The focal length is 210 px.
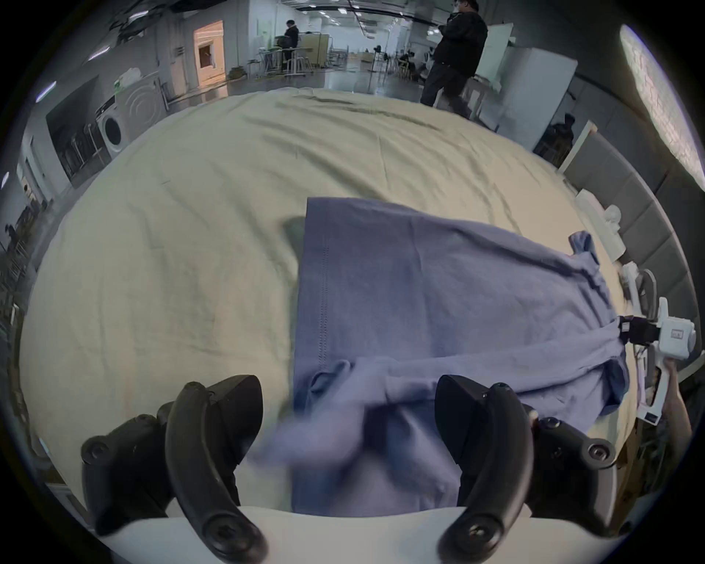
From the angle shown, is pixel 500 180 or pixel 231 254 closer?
pixel 231 254

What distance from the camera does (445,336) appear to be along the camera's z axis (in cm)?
14.0

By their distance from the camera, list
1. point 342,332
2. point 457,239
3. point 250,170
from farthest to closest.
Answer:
point 250,170 → point 457,239 → point 342,332

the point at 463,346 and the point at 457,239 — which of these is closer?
the point at 463,346

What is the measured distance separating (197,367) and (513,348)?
0.25 meters

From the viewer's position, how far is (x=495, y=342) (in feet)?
0.47

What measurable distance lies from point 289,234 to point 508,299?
20.6 cm

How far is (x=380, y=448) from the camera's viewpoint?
0.339 feet

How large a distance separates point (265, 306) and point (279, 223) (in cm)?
7.7

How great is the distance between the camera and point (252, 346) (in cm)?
12.3

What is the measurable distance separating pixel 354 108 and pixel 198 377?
21.81 inches

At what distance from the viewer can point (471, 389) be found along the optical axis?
0.240ft

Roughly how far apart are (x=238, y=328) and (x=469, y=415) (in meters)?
0.14

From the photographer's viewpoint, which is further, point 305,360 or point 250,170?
point 250,170

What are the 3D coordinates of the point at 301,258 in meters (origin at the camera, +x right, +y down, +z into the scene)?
(-0.040, -0.019, 0.157)

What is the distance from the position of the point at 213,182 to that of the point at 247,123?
0.22m

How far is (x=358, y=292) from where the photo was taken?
14.6 centimetres

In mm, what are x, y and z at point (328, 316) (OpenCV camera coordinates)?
(-16, 22, 135)

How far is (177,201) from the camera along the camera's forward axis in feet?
0.58

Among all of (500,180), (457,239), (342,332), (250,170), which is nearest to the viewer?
(342,332)

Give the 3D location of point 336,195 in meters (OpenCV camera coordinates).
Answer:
(-0.016, -0.087, 0.198)

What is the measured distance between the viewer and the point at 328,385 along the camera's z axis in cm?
11.4

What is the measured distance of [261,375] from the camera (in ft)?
0.38
